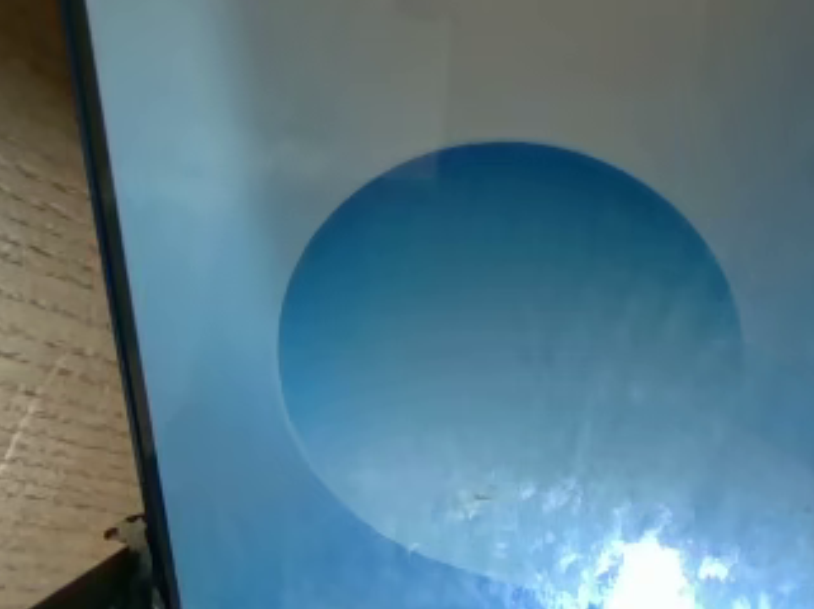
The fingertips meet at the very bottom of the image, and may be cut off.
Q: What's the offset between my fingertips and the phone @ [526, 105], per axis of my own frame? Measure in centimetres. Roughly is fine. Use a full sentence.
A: Move 0 cm to the right, 6 cm up and 0 cm forward.
